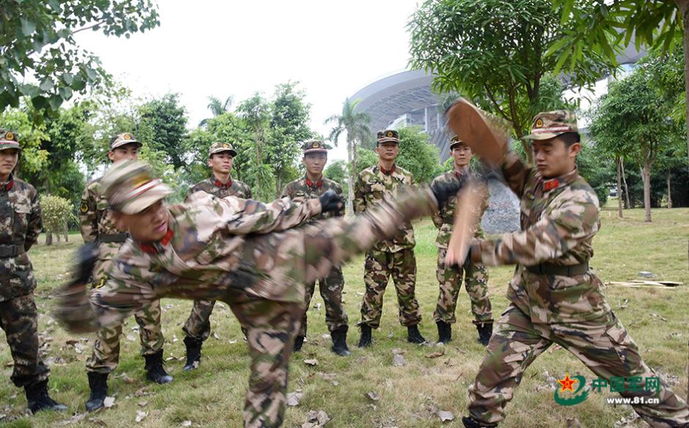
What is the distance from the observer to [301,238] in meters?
2.80

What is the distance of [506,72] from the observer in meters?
8.31

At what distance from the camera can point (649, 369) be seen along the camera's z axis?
2811 millimetres

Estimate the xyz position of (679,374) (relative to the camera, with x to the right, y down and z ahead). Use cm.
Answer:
(311, 149, 420)

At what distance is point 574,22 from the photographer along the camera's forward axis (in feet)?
12.6

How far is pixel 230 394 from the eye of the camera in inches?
162

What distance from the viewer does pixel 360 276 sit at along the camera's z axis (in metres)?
10.3

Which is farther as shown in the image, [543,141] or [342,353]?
[342,353]

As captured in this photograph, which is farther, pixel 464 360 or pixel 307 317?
pixel 307 317

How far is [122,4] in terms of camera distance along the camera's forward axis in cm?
644

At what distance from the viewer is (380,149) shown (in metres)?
5.54

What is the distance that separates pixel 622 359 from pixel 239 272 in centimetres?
236

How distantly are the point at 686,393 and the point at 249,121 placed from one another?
97.8ft

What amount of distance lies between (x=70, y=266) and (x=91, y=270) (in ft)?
0.36

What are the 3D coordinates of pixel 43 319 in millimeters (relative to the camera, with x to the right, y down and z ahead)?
(-4678, 1647, 7027)

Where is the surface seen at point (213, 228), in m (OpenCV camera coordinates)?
(-0.75, 0.08, 2.59)

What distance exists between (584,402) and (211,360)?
12.3 ft

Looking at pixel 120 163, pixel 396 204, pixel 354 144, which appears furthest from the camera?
pixel 354 144

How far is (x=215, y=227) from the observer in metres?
2.59

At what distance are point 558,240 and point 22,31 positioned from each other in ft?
14.3

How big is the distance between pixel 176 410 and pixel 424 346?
2.80 metres

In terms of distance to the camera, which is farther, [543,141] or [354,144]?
[354,144]

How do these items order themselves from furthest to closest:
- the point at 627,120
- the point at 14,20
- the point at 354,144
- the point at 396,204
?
the point at 354,144, the point at 627,120, the point at 14,20, the point at 396,204
